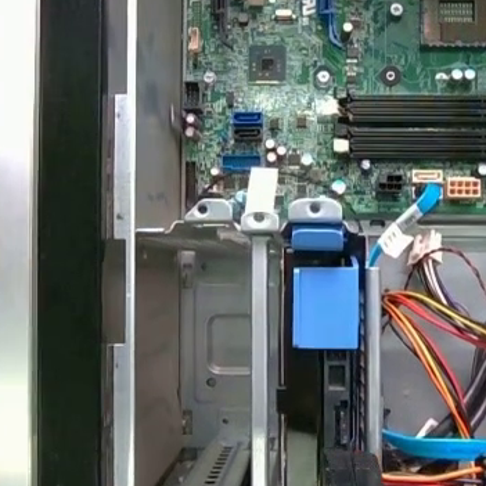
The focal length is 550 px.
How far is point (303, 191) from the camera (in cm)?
31.9
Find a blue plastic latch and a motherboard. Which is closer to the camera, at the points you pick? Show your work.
Blue plastic latch: at (324, 292), depth ≈ 17.7 cm
Motherboard: at (352, 68), depth ≈ 31.9 cm
Depths: 17.7 < 31.9
Closer to the camera: blue plastic latch
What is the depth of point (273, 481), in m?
0.182
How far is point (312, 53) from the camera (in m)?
0.320
